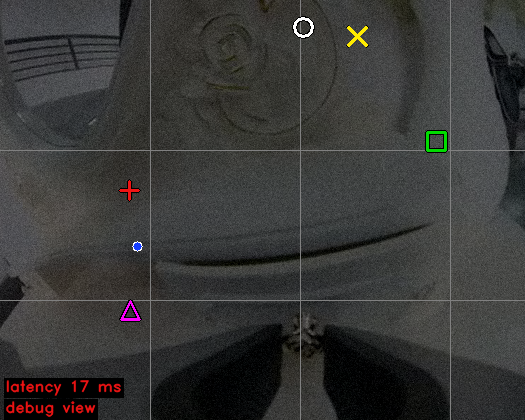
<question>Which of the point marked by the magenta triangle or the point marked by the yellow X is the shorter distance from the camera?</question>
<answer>point marked by the yellow X</answer>
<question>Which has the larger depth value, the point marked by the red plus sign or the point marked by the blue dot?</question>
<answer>point marked by the red plus sign</answer>
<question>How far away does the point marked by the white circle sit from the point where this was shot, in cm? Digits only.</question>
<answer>14.2</answer>
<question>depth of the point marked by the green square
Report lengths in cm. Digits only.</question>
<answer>12.5</answer>
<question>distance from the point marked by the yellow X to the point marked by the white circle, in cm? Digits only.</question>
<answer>4.7</answer>
